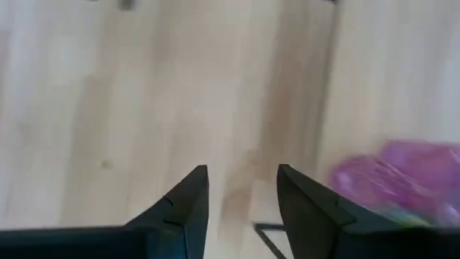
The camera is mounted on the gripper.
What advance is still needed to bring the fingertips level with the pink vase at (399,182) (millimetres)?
126mm.

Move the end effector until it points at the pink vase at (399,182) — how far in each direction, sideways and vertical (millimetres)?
Right by 180mm, then down by 78mm.

